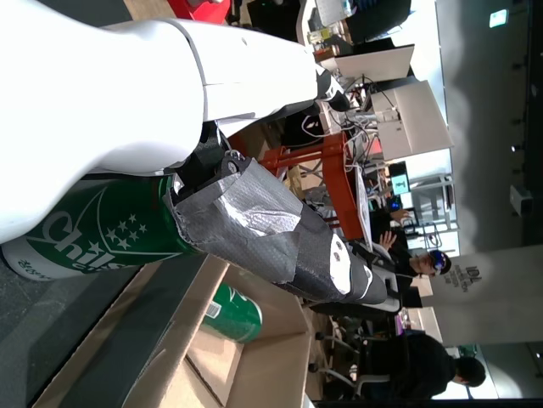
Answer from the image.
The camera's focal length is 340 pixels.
depth order the spot at pixel 431,379 vs the spot at pixel 249,394 - farther - the spot at pixel 431,379
range the spot at pixel 26,365 to the spot at pixel 102,261 - 3.6 inches
depth reading for the spot at pixel 102,261 - 7.2 inches
spatial distance the spot at pixel 276,353 to the spot at pixel 223,269 - 7.9 inches
